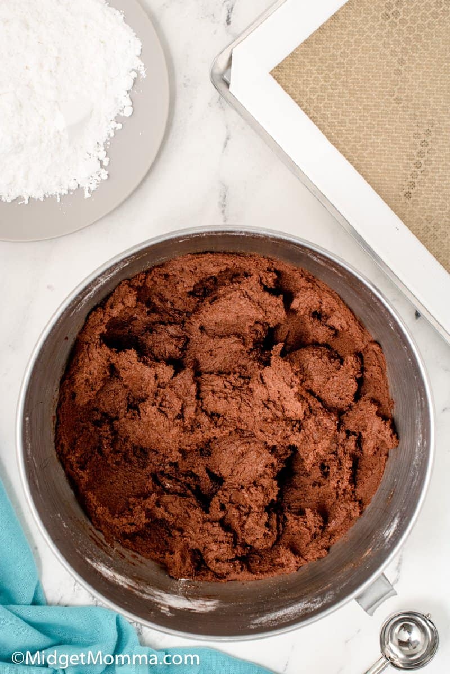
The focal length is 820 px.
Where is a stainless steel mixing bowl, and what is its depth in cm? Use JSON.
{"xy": [257, 595], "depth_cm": 47.1}
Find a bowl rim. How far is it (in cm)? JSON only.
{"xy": [188, 235], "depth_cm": 42.6}
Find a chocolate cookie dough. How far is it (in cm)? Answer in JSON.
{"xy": [226, 418], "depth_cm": 47.7}
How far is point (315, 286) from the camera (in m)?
0.46
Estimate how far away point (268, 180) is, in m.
0.52
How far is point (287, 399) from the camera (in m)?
0.47
